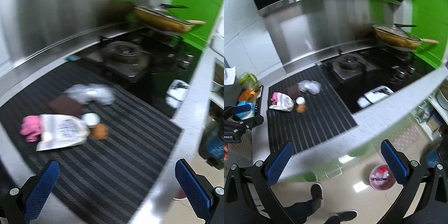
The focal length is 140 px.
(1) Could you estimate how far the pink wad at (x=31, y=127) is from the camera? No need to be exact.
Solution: 25 centimeters
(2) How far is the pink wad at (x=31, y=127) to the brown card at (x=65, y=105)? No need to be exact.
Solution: 9 centimeters
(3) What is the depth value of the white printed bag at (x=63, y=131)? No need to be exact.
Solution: 27 centimeters
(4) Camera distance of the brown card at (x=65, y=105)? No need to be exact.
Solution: 30 centimeters
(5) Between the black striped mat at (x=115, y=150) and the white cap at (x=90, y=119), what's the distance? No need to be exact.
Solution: 9 centimeters
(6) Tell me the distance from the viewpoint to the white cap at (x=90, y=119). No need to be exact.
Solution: 30 centimeters
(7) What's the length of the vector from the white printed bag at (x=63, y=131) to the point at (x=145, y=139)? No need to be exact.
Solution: 18 centimeters
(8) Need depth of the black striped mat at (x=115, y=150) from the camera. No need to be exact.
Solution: 28 centimeters
